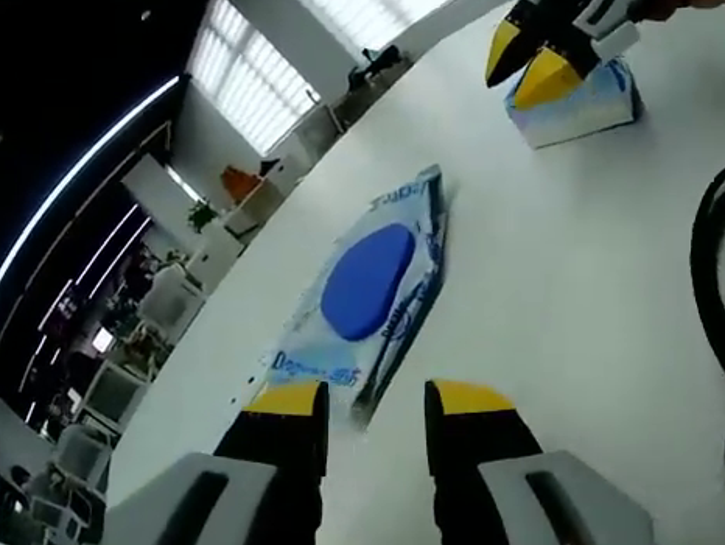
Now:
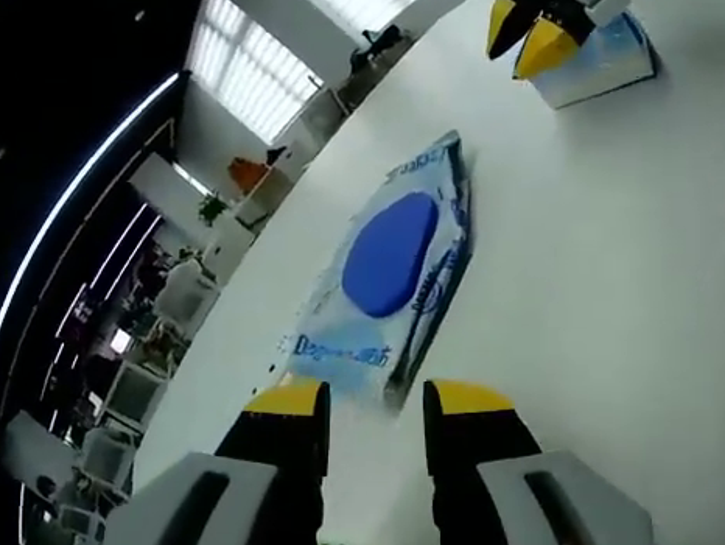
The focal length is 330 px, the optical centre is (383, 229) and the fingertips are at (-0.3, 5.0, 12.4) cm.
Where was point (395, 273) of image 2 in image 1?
[370, 299]
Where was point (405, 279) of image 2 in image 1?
[379, 306]
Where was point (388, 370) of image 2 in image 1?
[356, 391]
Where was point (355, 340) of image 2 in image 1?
[330, 360]
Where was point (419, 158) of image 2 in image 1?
[401, 189]
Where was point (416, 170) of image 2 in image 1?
[397, 201]
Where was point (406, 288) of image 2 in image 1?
[380, 315]
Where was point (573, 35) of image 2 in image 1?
[576, 67]
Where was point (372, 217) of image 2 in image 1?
[353, 244]
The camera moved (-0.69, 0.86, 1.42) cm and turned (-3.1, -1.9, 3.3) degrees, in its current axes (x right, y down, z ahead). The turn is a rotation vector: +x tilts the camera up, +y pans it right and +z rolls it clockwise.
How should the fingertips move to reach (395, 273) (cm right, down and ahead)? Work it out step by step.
Same point in image 1: (370, 299)
Lens distortion: small
Corrected for the turn = (370, 299) rotated by (3.1, 1.9, -3.3) degrees = (385, 281)
Shift in x = 385 − 395 = -10 px
Pixels from centre = 385 − 383 = 2 px
Depth = (focal length × move right − pixels from centre × move ahead) / shift = (330 × (-0.69) − 2 × 1.42) / (-10) = (-227.7 − 2.84) / (-10) = -230.54 / (-10) = 23.1 cm
Right of the camera = (x − centre x) × depth / focal length = (395 − 383) × 23.1 / 330 = 0.8 cm
Down from the camera = (y − centre y) × depth / focal length = (273 − 229) × 23.1 / 330 = 3.1 cm
From the fingertips = (right, down, depth) − fingertips = (0.8, 3.1, 23.1) − (-0.3, 5.0, 12.4) = (1.1, -1.9, 10.7) cm
If I closed now, would that point be between the fingertips? no
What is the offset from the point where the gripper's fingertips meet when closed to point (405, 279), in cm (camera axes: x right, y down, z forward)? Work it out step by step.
Same point in image 1: (379, 306)
Lens distortion: small
Corrected for the turn = (379, 306) rotated by (3.1, 1.9, -3.3) degrees = (394, 287)
Shift in x = 394 − 405 = -11 px
Pixels from centre = 394 − 383 = 11 px
Depth = (focal length × move right − pixels from centre × move ahead) / shift = (330 × (-0.69) − 11 × 1.42) / (-11) = (-227.7 − 15.62) / (-11) = -243.32 / (-11) = 22.1 cm
Right of the camera = (x − centre x) × depth / focal length = (405 − 383) × 22.1 / 330 = 1.5 cm
Down from the camera = (y − centre y) × depth / focal length = (279 − 229) × 22.1 / 330 = 3.3 cm
From the fingertips = (right, down, depth) − fingertips = (1.5, 3.3, 22.1) − (-0.3, 5.0, 12.4) = (1.8, -1.7, 9.7) cm
If I closed now, would that point be between the fingertips? no
